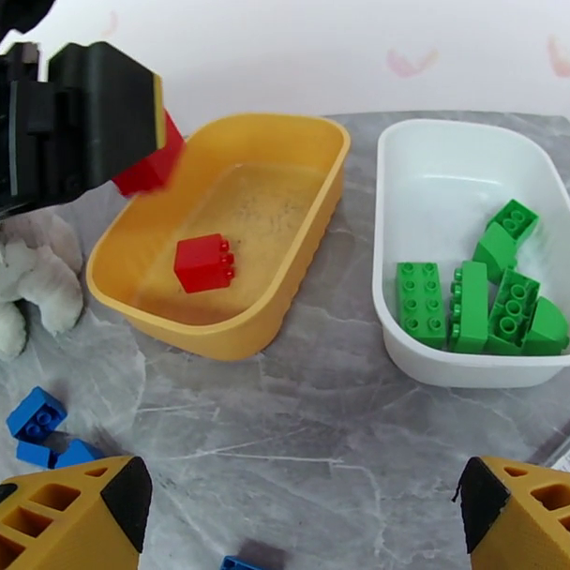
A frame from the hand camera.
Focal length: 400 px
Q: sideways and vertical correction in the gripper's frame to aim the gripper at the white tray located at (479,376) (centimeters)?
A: The gripper should go 10.2 centimetres right and 5.8 centimetres down.
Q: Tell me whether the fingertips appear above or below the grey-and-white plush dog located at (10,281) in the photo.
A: In the photo, the fingertips are below the grey-and-white plush dog located at (10,281).
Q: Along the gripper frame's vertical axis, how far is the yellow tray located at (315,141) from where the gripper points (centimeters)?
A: You need 4.3 centimetres up.
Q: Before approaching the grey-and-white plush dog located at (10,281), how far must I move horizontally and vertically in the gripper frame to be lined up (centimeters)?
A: Shift 24.6 centimetres left and 3.1 centimetres down.
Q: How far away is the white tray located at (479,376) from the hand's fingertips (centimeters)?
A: Close to 15.8 centimetres.
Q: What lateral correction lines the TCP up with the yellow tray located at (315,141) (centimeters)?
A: Probably 1.1 centimetres right.
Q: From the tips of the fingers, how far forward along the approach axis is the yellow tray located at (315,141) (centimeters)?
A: Approx. 33.3 centimetres.
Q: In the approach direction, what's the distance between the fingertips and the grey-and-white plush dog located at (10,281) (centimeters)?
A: Still 17.7 centimetres.
